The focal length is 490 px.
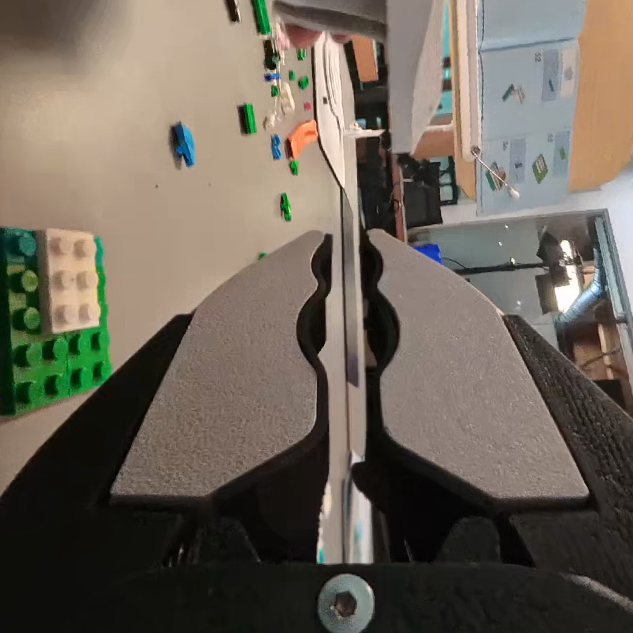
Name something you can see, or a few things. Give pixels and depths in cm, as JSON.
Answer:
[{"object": "green plate", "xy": [31, 376], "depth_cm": 11.6}, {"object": "white brick", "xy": [73, 279], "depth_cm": 12.2}]

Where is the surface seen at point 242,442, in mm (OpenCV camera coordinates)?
(-10, 17, 73)

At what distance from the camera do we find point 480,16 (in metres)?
0.478

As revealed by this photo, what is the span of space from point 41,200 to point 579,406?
12.5 cm

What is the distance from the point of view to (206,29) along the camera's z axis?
0.730 ft

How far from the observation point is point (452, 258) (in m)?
4.202

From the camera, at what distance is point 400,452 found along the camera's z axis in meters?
0.071

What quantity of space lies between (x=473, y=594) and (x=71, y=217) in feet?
0.417

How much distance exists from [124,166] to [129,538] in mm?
125

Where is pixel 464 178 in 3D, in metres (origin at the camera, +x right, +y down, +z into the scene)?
(0.183, -0.173, 0.572)

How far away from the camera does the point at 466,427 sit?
0.239ft

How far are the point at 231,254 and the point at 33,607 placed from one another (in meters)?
0.196

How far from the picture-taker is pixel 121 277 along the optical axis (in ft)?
0.507

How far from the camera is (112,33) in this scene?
150 mm

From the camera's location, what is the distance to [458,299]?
9.6 cm
